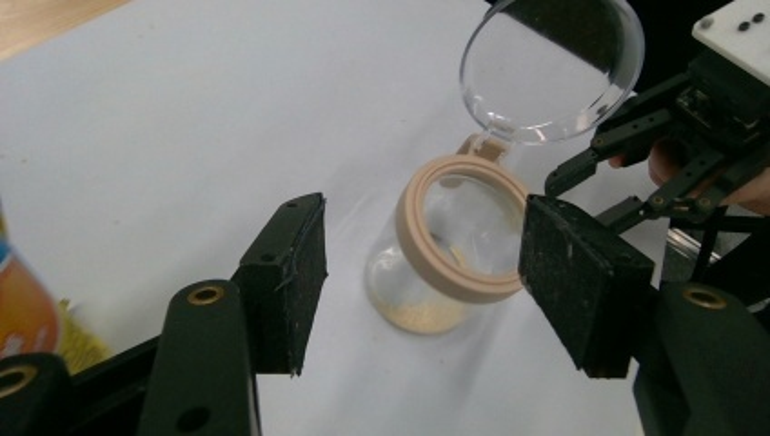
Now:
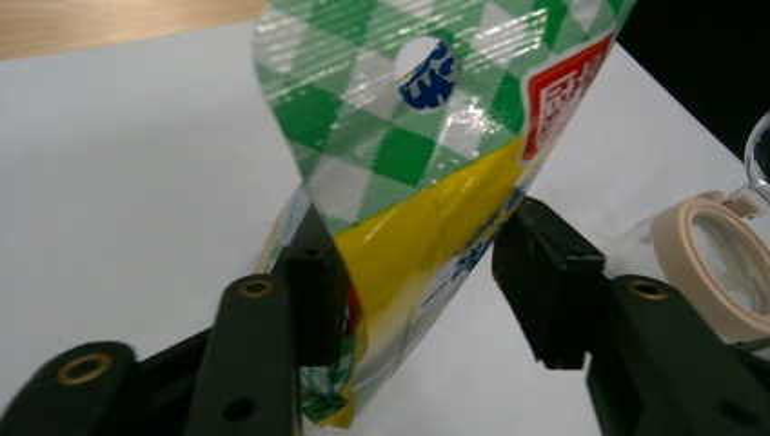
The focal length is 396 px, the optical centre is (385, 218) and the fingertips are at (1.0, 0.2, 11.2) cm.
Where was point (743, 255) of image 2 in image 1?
[505, 198]
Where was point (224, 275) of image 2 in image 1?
out of view
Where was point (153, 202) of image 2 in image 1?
out of view
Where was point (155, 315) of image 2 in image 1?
out of view
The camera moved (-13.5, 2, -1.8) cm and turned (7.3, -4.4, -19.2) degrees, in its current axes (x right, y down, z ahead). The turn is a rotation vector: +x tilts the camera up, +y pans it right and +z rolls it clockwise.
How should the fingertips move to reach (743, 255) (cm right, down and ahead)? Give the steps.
Same point in image 1: (505, 198)
Lens distortion: small
With the camera's turn undone = (505, 198) rotated by (-7.3, 4.4, 19.2) degrees = (531, 295)
Shift in x = 531 - 743 = -212 px
Pixels from centre = 531 - 385 = 146 px
Depth = (focal length · move right - pixels from centre · move ahead) / shift = (396 · (-13.5) - 146 · (-1.8)) / (-212) = (-5346 - (-262.8)) / (-212) = -5083.2 / (-212) = 24.0 cm
Right of the camera ≈ 22.0 cm
Down from the camera ≈ 2.3 cm
Offset = (right, down, depth) - fingertips = (22.0, 2.3, 24.0) - (1.0, 0.2, 11.2) = (21.0, 2.1, 12.8) cm
Between the fingers? no
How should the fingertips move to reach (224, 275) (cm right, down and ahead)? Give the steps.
Same point in image 1: out of view, so can't triangulate
Depth by eye ≈ 20.5 cm
Right of the camera = (x - centre x) · depth / focal length = (224 - 385) · 20.5 / 396 = -8.3 cm
Down from the camera = (y - centre y) · depth / focal length = (275 - 218) · 20.5 / 396 = 3.0 cm
Offset = (right, down, depth) - fingertips = (-8.3, 3.0, 20.5) - (1.0, 0.2, 11.2) = (-9.3, 2.8, 9.3) cm
Between the fingers? no
